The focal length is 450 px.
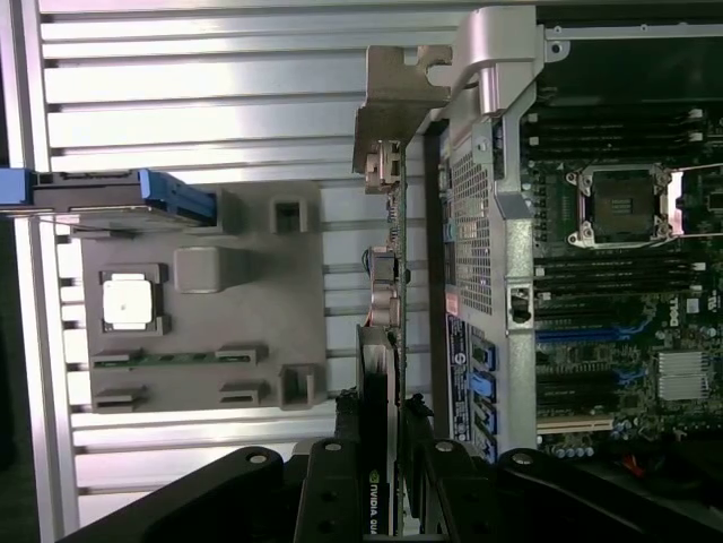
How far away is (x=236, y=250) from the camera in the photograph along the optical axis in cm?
34.2

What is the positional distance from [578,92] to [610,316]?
0.656ft

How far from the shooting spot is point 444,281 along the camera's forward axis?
0.404 metres

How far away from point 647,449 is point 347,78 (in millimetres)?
435

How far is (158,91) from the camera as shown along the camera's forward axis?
1.339ft

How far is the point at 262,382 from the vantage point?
0.411m

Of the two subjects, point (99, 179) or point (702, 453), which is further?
point (702, 453)

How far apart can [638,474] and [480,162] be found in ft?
1.001

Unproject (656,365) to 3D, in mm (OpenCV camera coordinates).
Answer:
(276, 83, 411)

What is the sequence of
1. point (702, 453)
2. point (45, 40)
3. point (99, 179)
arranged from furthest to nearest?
point (45, 40)
point (702, 453)
point (99, 179)

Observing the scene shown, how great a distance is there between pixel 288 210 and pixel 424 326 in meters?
0.165

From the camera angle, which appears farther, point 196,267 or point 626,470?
point 626,470

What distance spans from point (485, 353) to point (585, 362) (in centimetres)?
18.0

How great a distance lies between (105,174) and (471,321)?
0.257 m

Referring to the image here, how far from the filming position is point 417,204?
41.8 cm

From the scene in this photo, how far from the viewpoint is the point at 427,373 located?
425 millimetres

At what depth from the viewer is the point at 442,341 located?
0.409m

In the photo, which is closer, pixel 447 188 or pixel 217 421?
pixel 447 188

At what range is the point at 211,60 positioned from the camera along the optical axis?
408mm

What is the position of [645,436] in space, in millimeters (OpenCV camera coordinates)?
(266, 149, 411)

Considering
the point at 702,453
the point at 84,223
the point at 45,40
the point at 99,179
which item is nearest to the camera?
the point at 99,179

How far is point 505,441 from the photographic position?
265 millimetres

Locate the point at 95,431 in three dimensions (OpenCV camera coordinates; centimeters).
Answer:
(-25.2, 14.7, 41.9)
